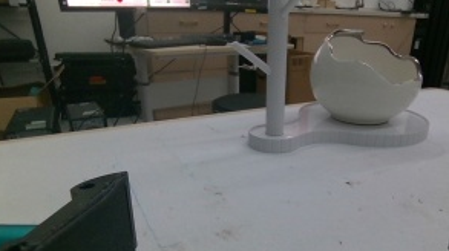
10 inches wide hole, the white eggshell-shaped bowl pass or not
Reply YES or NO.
YES

